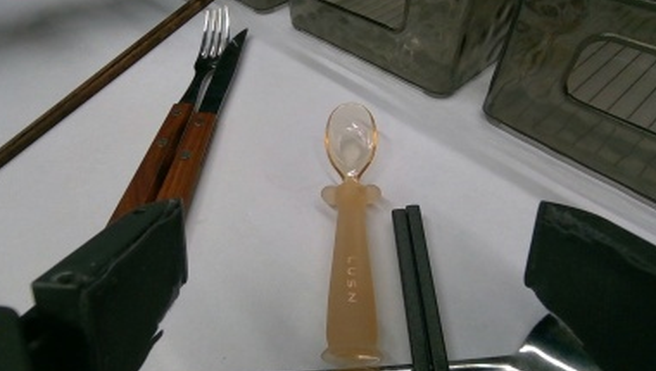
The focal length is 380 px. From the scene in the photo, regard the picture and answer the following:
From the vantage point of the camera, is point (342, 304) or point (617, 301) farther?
point (342, 304)

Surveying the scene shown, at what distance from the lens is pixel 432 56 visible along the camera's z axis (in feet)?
0.70

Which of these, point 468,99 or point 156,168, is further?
point 468,99

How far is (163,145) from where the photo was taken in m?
0.20

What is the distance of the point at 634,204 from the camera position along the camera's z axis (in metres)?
0.17

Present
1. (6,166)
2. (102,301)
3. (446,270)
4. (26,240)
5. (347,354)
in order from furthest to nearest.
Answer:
1. (6,166)
2. (26,240)
3. (446,270)
4. (347,354)
5. (102,301)

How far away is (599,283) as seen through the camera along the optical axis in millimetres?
72

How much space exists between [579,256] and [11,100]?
339mm

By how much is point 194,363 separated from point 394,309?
0.254 feet

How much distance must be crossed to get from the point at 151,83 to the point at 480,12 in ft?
0.71

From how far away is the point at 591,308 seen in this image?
0.07 meters

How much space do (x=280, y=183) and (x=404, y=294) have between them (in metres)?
0.08

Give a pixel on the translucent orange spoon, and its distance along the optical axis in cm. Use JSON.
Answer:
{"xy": [349, 263], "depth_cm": 14.4}

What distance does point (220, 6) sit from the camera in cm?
33.8

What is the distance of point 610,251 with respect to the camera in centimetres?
7.0

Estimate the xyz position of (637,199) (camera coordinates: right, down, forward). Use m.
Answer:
(0.141, 0.006, 0.174)

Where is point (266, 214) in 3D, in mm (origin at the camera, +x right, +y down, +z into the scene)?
(-29, 14, 179)

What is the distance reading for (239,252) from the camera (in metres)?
0.17
